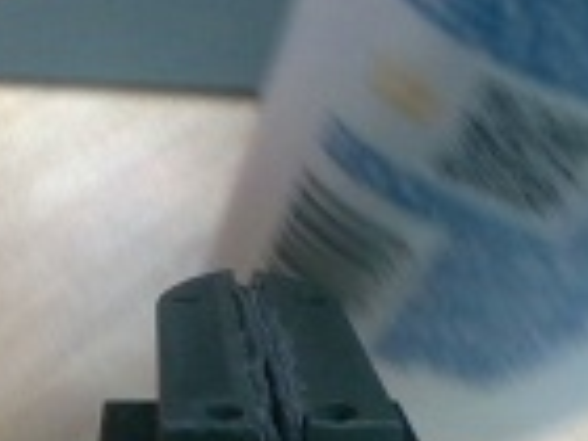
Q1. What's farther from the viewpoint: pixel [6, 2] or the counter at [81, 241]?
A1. pixel [6, 2]

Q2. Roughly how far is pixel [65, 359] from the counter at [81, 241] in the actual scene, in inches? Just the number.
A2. 0.9

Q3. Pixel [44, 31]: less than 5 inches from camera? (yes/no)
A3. no

